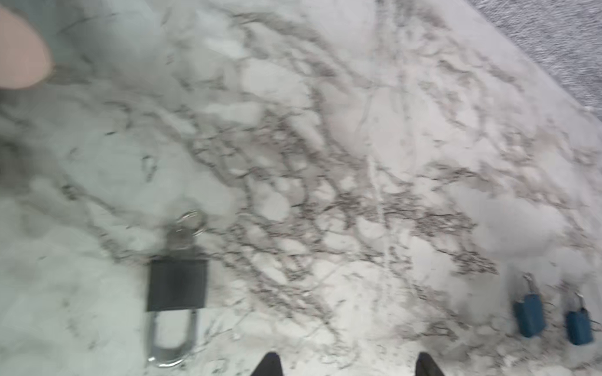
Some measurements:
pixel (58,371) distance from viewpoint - 0.17m.
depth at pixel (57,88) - 0.20m.
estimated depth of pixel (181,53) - 0.23m.
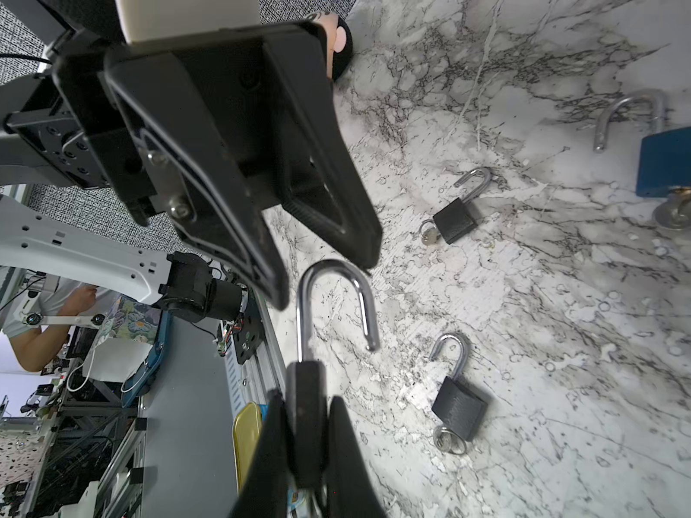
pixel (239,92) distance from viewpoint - 0.10m.
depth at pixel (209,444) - 0.46m.
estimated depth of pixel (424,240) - 0.29m.
